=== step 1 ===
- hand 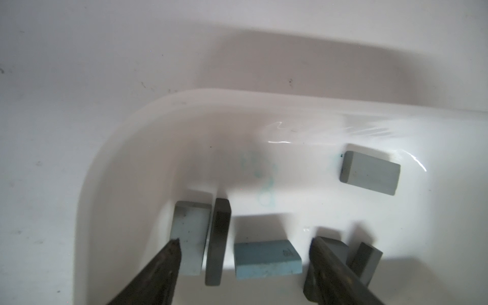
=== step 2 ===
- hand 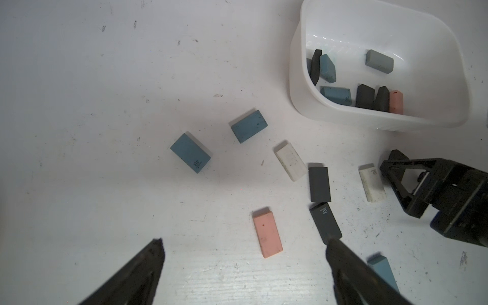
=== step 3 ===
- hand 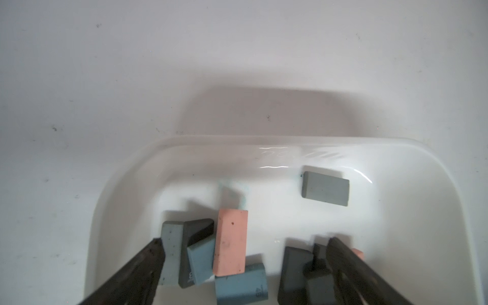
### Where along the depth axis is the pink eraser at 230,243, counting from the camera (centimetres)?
13.6 centimeters

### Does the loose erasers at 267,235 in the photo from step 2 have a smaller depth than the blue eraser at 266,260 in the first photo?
no

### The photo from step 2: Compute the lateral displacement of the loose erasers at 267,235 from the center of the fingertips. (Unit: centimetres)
right: 2.9 centimeters

